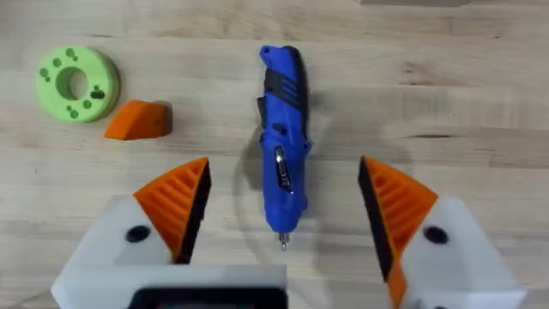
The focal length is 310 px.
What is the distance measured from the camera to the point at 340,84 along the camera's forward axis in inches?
14.43

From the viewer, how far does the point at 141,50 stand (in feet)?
1.217

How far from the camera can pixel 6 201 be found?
390 mm

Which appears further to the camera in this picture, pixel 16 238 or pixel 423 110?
pixel 16 238

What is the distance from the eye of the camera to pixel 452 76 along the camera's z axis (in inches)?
14.24

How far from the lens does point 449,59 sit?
1.183 feet

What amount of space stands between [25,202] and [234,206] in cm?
26.1

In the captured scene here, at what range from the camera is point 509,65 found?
1.177 ft

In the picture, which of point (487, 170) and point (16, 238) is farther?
point (16, 238)

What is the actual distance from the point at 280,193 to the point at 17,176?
0.329m

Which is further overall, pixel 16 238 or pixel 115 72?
pixel 16 238

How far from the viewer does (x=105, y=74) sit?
35.4cm

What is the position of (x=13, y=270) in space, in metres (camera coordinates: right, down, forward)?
(-0.336, 0.154, 0.397)

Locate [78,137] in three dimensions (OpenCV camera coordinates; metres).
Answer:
(-0.243, -0.014, 0.381)

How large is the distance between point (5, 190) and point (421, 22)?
0.540 m

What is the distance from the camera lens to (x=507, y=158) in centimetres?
36.6

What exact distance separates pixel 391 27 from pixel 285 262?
30.4 centimetres

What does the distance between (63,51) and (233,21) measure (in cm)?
19.5

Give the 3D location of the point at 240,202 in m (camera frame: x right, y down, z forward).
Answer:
(-0.046, 0.065, 0.381)

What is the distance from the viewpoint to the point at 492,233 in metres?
0.373

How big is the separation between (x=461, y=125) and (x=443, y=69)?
68mm
